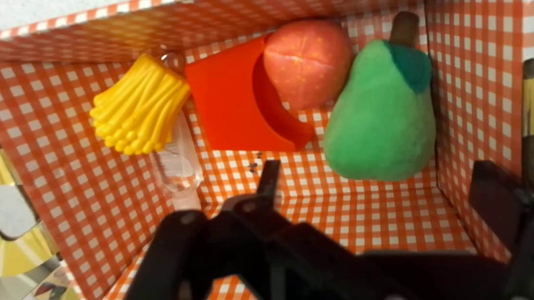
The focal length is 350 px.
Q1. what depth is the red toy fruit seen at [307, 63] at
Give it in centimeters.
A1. roughly 18.6 centimeters

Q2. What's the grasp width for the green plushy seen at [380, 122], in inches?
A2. roughly 2.0 inches

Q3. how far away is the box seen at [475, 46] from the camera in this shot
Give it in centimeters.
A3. roughly 15.9 centimeters

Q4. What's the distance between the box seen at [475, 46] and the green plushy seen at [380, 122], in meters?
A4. roughly 0.056 meters

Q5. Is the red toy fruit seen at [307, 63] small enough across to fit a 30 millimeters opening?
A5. no

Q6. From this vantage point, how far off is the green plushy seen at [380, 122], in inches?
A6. roughly 7.1 inches

